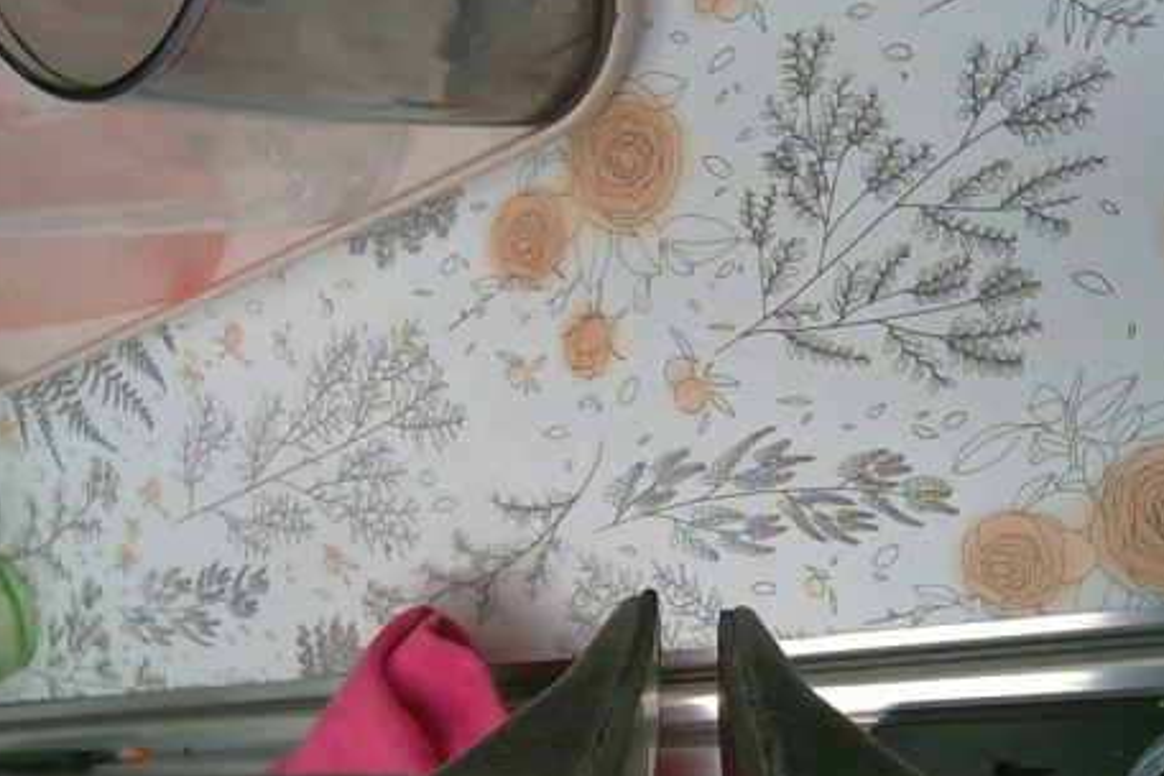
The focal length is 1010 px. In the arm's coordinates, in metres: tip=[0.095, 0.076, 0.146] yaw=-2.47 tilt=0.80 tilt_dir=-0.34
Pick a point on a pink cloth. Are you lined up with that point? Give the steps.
Pink cloth: pixel (419, 700)
Where the gripper would land if it went straight down: (942, 474)
Offset right in the image ≈ -0.150 m
Offset up in the image ≈ -0.080 m
Image right, in the arm's axes = (cos(yaw), sin(yaw)) = (cos(-2.47), sin(-2.47)) = (-0.783, -0.622)
Image up, in the arm's axes = (-sin(yaw), cos(yaw)) = (0.622, -0.783)
Move = offset right · image right + offset up · image up = -0.150 · (-0.783, -0.622) + (-0.080) · (0.622, -0.783) = (0.068, 0.156) m
New position = tip + move = (0.095, 0.076) + (0.068, 0.156) = (0.163, 0.232) m
Length of the move = √(0.068² + 0.156²) = 0.170 m
Lined up (within 0.02 m)? 0.170 ≥ 0.02, so no
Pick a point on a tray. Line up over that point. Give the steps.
Tray: pixel (442, 156)
Where the gripper would land if it went straight down: (942, 474)
Offset right in the image ≈ -0.164 m
Offset up in the image ≈ 0.089 m
Image right, in the arm's axes = (cos(yaw), sin(yaw)) = (cos(-2.47), sin(-2.47)) = (-0.783, -0.622)
Image up, in the arm's axes = (-sin(yaw), cos(yaw)) = (0.622, -0.783)
Move = offset right · image right + offset up · image up = -0.164 · (-0.783, -0.622) + 0.089 · (0.622, -0.783) = (0.184, 0.032) m
New position = tip + move = (0.095, 0.076) + (0.184, 0.032) = (0.279, 0.108) m
Length of the move = √(0.184² + 0.032²) = 0.187 m
Lined up to begin with (within 0.02 m)? 0.187 ≥ 0.02, so no
